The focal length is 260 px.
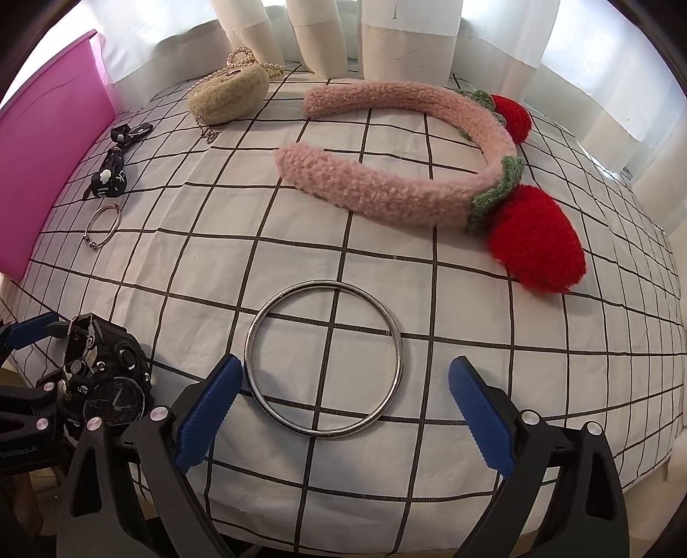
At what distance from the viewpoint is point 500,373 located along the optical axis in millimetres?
110

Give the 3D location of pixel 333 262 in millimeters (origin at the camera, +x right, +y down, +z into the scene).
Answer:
(-6, -14, 130)

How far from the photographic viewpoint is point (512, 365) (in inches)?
4.39

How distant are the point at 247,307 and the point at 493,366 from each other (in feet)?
0.408

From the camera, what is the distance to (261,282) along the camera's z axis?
12.7 centimetres

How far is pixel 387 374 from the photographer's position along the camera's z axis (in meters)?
0.112

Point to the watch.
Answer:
(107, 382)

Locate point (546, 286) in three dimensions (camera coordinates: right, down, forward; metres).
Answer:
(0.108, -0.003, 0.112)

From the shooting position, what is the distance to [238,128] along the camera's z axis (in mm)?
172

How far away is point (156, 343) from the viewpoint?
114mm

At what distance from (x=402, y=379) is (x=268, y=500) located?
0.085 m

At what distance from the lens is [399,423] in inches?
4.08

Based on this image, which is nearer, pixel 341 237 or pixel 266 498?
pixel 266 498

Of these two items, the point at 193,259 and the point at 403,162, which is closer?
the point at 193,259

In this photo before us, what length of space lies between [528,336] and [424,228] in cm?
8.4

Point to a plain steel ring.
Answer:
(324, 358)

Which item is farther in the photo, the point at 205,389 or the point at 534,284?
the point at 534,284

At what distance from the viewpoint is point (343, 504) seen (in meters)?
0.089

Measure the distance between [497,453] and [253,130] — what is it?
24.2 cm
